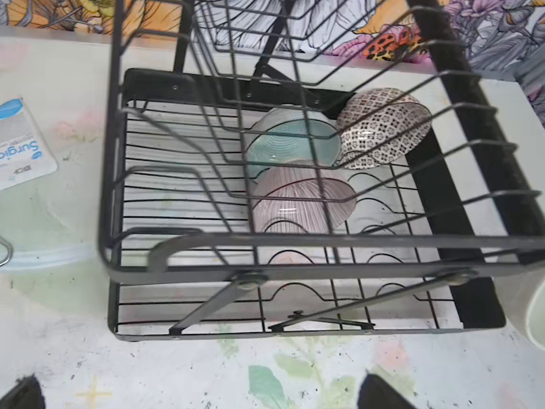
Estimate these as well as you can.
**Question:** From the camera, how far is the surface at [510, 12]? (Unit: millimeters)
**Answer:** approx. 654 millimetres

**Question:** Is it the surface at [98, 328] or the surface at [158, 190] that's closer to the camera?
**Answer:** the surface at [98, 328]

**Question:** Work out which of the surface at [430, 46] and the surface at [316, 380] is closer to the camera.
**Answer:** the surface at [430, 46]

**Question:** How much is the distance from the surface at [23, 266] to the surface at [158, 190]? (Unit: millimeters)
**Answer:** approx. 166 millimetres

